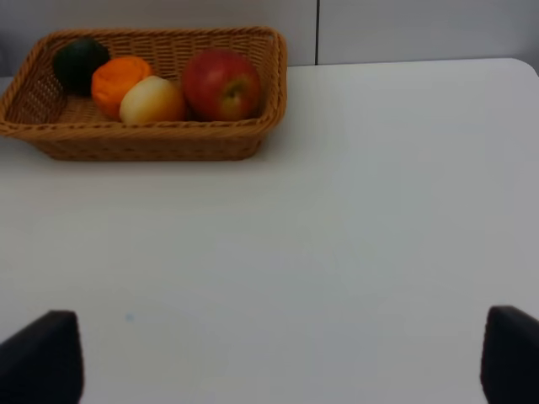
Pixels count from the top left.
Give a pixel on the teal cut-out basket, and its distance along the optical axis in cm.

Not in this picture.

How far to the side of the end effector does the light orange-tan basket at x=152, y=146 lie (cm)?

Left by 12.4 centimetres.

